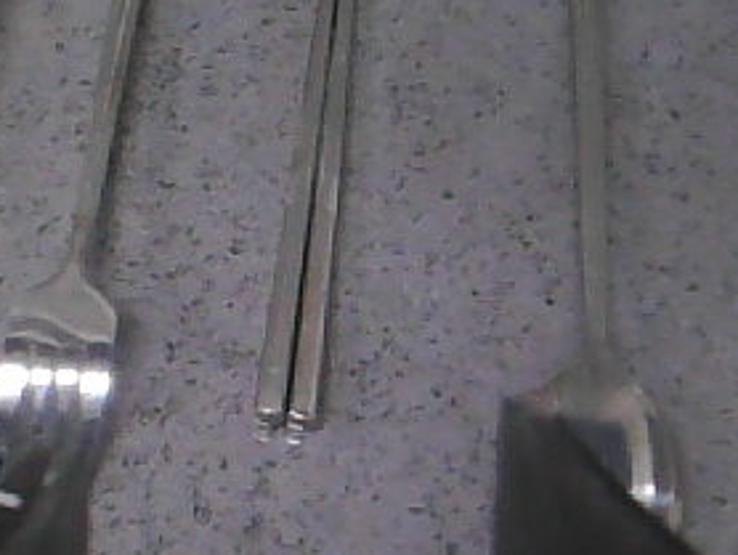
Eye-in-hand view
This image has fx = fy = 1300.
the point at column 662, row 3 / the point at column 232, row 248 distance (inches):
5.7
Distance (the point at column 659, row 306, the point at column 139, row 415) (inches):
4.9
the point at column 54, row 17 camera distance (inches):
13.6
